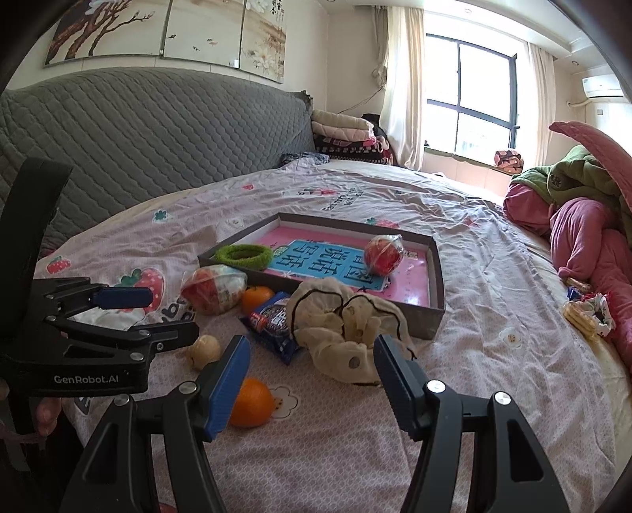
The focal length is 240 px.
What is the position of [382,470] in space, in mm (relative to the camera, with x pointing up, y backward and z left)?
(-127, -116, -45)

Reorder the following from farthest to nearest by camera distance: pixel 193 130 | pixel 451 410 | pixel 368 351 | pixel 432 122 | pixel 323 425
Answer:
pixel 432 122 > pixel 193 130 > pixel 368 351 > pixel 323 425 > pixel 451 410

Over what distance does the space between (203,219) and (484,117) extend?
3.786 metres

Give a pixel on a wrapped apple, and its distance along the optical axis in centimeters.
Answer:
[382, 254], 28.7 centimeters

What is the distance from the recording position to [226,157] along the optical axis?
3.240 ft

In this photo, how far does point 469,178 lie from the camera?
2275 mm

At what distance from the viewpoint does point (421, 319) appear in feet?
0.706

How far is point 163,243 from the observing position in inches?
15.99

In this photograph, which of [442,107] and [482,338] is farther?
[442,107]

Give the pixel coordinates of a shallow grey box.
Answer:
(431, 312)

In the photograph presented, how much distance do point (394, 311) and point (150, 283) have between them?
299 millimetres

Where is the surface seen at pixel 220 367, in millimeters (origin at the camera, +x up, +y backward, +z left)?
(-37, -89, 38)

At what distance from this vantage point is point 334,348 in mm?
163

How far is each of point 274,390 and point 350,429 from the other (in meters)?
0.067

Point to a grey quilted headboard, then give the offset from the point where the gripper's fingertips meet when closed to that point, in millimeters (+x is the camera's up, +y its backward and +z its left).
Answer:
(138, 134), offset (521, -430, 600)

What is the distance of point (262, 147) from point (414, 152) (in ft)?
6.078

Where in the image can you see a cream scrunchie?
(348, 332)

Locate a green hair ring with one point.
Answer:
[244,255]

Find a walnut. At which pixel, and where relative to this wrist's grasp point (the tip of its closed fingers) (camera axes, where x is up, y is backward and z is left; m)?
[204,351], offset (-0.028, -0.055, 0.095)

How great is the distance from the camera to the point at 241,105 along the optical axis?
0.991m

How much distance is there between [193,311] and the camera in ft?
0.817

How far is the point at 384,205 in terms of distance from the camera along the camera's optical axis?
0.641 metres
